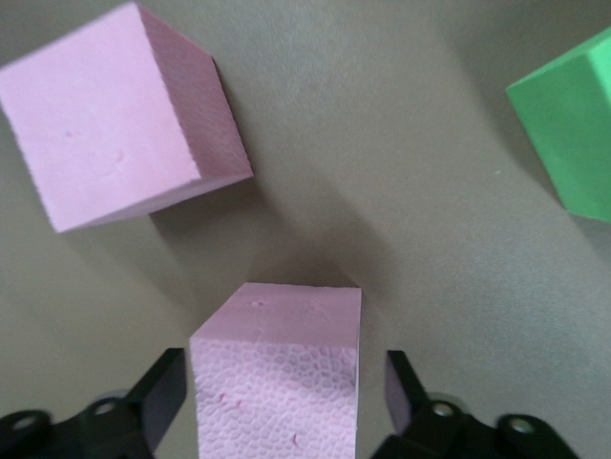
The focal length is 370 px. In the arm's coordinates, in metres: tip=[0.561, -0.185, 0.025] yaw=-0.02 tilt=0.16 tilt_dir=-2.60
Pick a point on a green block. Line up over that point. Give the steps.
Green block: pixel (560, 102)
Where the gripper would land: (285, 373)
Error right in the picture ≈ 0.100 m
Error up in the picture ≈ 0.110 m
Picture right, in the arm's axes = (cos(yaw), sin(yaw)) = (cos(-0.02), sin(-0.02)) = (1.000, -0.020)
Picture up, in the arm's axes = (-sin(yaw), cos(yaw)) = (0.020, 1.000)
Move = error right × picture right + error up × picture up = 0.100 × (1.000, -0.020) + 0.110 × (0.020, 1.000) = (0.102, 0.108) m
Target = tip + move = (0.561, -0.185) + (0.102, 0.108) = (0.663, -0.077) m
Distance to move = √(0.102² + 0.108²) = 0.149 m
Lined up already (within 0.02 m)? 0.149 ≥ 0.02, so no
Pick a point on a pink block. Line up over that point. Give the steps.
Pink block: pixel (117, 110)
Where the gripper would land: (285, 373)
Error right in the picture ≈ -0.049 m
Error up in the picture ≈ 0.110 m
Picture right, in the arm's axes = (cos(yaw), sin(yaw)) = (cos(-0.02), sin(-0.02)) = (1.000, -0.020)
Picture up, in the arm's axes = (-sin(yaw), cos(yaw)) = (0.020, 1.000)
Move = error right × picture right + error up × picture up = -0.049 × (1.000, -0.020) + 0.110 × (0.020, 1.000) = (-0.047, 0.111) m
Target = tip + move = (0.561, -0.185) + (-0.047, 0.111) = (0.514, -0.074) m
Distance to move = √((-0.047)² + 0.111²) = 0.121 m
Lined up already (within 0.02 m)? 0.121 ≥ 0.02, so no
